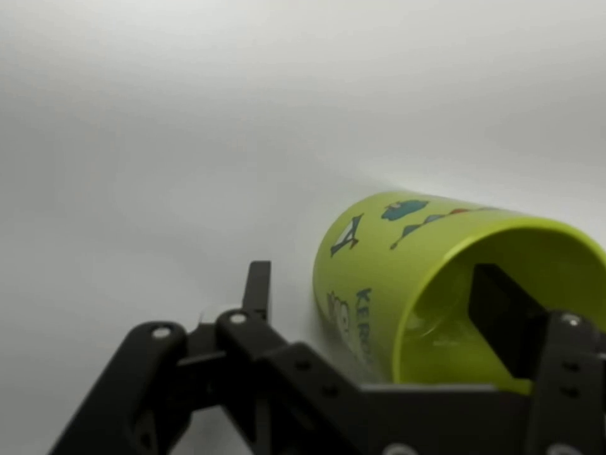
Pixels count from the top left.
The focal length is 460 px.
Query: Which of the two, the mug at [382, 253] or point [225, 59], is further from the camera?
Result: point [225, 59]
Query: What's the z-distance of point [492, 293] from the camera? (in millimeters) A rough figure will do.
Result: approx. 149 mm
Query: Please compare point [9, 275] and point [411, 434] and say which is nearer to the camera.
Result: point [411, 434]
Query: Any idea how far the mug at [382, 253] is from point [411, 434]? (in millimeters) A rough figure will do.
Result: approx. 96 mm
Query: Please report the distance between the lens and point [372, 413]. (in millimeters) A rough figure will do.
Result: approx. 79 mm
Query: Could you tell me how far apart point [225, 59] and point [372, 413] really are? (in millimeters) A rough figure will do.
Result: approx. 168 mm
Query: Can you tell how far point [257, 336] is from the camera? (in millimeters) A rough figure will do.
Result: approx. 113 mm
